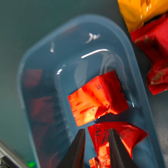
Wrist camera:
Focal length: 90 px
To line the gripper up with the red tea bag @ 131,133, it needs to move 45 mm right.
The red tea bag @ 131,133 is at a depth of 109 mm.
